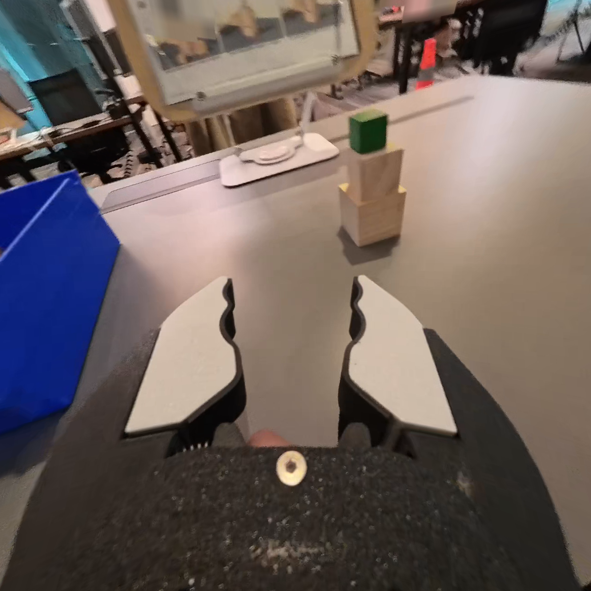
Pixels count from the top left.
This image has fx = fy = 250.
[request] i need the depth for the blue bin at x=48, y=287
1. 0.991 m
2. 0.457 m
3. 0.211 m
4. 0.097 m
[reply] 3
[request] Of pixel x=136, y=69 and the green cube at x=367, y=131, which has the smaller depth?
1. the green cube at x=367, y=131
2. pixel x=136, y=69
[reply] 1
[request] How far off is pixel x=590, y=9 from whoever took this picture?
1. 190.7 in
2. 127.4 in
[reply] 2
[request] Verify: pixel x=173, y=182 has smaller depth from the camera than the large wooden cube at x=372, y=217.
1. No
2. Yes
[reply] 1
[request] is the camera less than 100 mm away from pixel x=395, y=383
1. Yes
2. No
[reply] 1
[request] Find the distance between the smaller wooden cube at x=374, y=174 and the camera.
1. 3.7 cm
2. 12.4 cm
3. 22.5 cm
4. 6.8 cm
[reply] 3
